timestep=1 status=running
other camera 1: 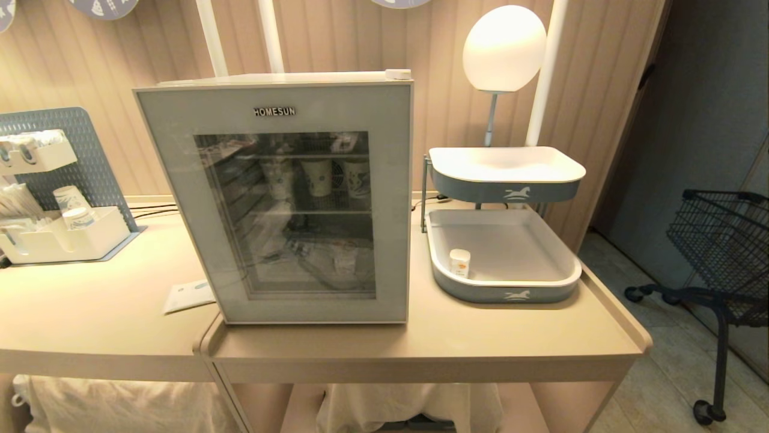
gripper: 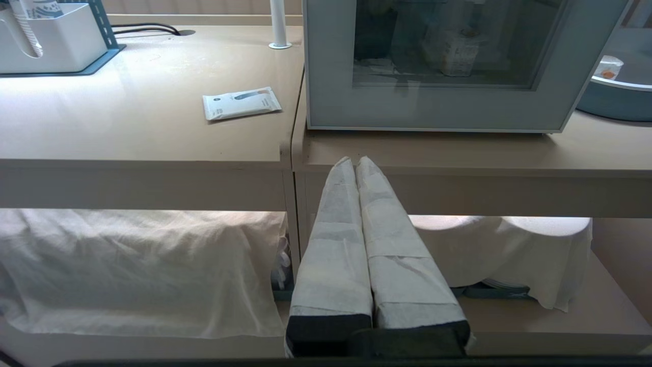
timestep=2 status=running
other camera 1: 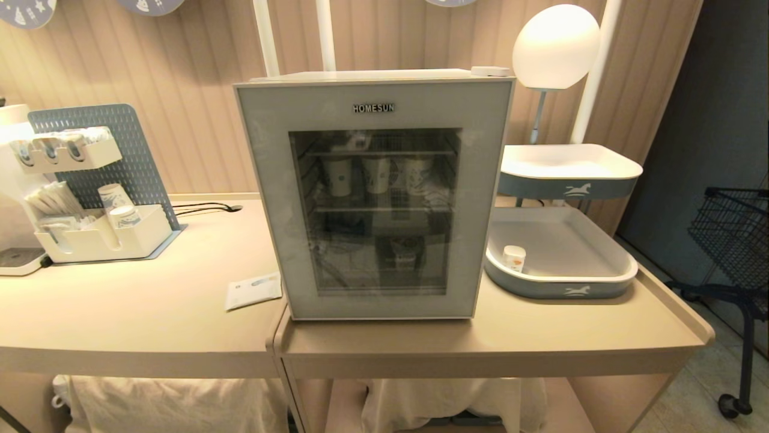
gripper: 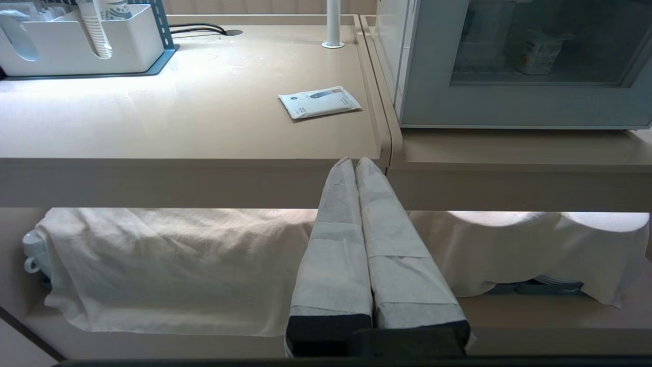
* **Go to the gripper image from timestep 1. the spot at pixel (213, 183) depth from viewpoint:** 47.8 cm
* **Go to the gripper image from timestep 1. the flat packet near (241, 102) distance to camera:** 57.4 cm
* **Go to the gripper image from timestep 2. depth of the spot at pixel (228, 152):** 46.8 cm
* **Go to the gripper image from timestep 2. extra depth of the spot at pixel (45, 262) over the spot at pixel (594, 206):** 26.1 cm
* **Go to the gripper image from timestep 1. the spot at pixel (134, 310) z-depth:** 80.1 cm
